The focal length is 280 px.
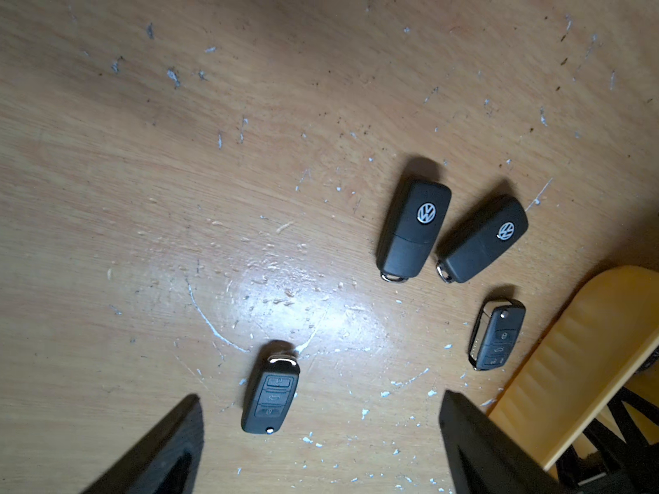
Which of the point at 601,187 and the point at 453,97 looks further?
the point at 601,187

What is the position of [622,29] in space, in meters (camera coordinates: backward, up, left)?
(-0.181, 0.128, -0.182)

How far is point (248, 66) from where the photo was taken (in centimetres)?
14.1

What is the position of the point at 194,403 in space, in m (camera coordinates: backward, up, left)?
(-0.087, -0.047, 0.044)

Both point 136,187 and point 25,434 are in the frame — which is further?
point 25,434

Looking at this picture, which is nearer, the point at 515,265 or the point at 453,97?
the point at 453,97

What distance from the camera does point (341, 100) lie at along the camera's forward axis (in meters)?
0.157

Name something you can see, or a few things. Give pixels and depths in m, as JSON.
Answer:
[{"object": "black key", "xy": [270, 398], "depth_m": 0.206}]

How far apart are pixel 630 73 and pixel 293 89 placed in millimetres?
227

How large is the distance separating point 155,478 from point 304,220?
0.134m

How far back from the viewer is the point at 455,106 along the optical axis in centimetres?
17.4

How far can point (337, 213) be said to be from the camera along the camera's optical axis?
0.596ft

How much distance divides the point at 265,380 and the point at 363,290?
95 mm

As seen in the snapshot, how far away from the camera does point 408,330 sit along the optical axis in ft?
0.772

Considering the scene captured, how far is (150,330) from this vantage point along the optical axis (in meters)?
0.181

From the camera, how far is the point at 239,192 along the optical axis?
0.162 m

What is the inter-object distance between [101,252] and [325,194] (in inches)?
5.38

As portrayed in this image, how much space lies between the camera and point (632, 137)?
0.214 metres
